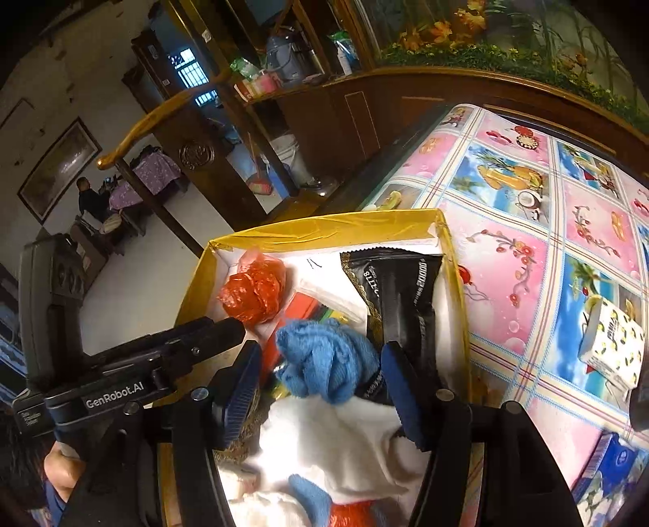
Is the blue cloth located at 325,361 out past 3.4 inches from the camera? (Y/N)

Y

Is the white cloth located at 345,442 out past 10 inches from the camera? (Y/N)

N

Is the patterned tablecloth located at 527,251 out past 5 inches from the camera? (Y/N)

Y

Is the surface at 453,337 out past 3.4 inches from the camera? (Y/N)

Y

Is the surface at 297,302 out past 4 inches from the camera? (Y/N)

Y

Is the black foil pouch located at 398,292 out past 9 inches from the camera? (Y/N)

N

